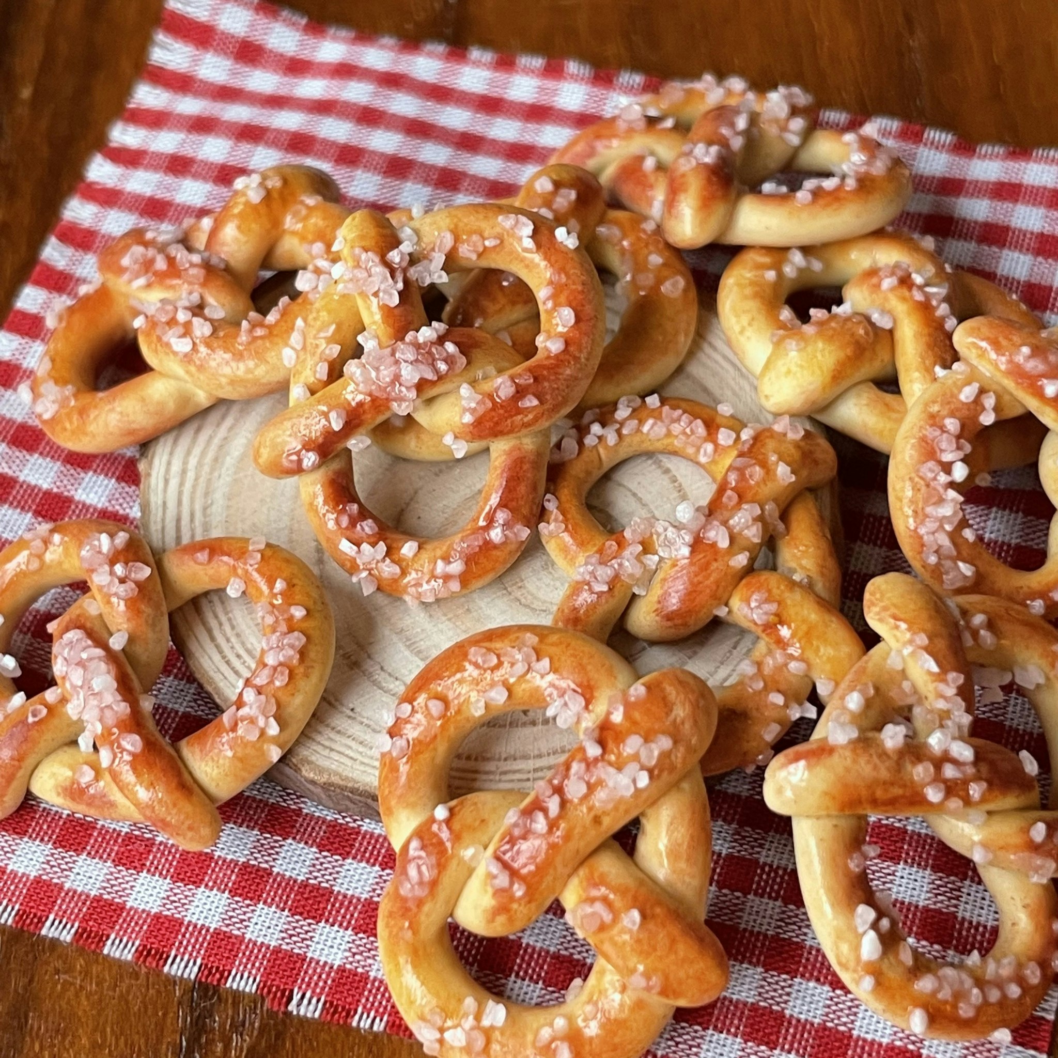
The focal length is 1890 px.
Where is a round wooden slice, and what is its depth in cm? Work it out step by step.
Pixel: (389, 627)
Edge pixels: (173, 615), (707, 496)
Span in pixels = √((707 - 173)² + (615 - 496)²) = 547 px
Real span ≈ 3.6 cm
Depth = focal length × real span / span in pixels = 1890 × 3.6 / 547 = 12.4 cm
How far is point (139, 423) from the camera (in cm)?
13.0
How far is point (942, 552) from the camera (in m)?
0.117
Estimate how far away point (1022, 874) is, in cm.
11.0
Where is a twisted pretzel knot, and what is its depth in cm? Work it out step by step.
Pixel: (438, 392)
Edge pixels: (365, 589), (511, 208)
Span in pixels = √((511 - 365)² + (589 - 208)²) = 408 px
Real span ≈ 2.6 cm
Depth = focal length × real span / span in pixels = 1890 × 2.6 / 408 = 12.0 cm
